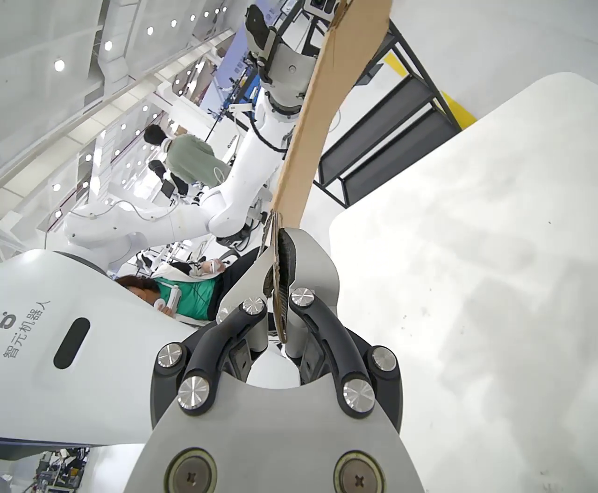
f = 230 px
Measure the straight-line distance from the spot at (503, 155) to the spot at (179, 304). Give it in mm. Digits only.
1350
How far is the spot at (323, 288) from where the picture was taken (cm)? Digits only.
9.3
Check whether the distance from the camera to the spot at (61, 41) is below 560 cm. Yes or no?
yes
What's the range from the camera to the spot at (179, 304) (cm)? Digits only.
116.7
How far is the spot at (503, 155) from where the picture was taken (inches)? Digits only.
14.6
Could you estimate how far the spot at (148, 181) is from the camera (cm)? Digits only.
492.6
